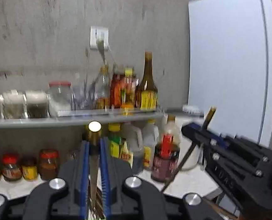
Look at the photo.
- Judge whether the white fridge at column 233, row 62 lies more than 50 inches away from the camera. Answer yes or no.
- no
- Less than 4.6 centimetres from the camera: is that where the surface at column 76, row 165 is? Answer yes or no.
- no
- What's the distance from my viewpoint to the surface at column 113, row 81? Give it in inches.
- Depth: 32.7 inches.
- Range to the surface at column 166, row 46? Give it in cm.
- Roughly 100.5 centimetres.
